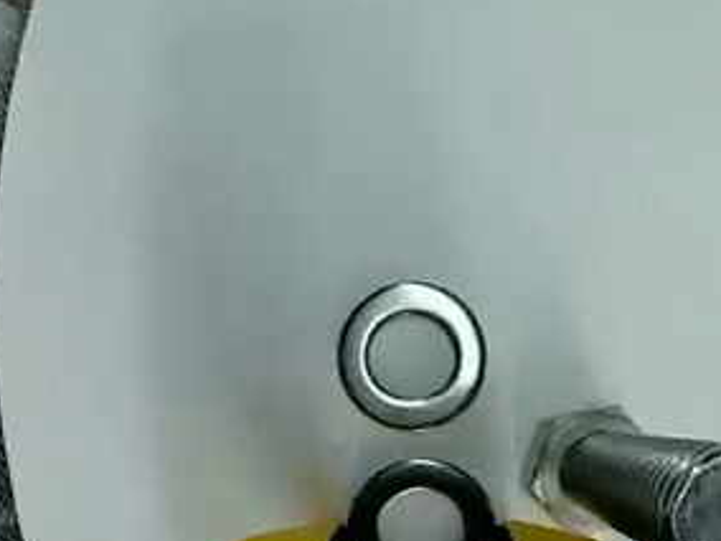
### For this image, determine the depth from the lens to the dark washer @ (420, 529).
12.2 centimetres

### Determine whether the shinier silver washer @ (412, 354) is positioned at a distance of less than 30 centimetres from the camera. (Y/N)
Y

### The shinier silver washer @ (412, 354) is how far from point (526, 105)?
8.0 centimetres

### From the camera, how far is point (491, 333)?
13.3 centimetres

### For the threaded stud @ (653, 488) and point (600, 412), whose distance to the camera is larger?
point (600, 412)

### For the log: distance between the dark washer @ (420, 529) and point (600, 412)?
5.4 centimetres

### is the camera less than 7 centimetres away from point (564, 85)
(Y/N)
N

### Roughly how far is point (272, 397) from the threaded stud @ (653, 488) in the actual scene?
9.5 centimetres

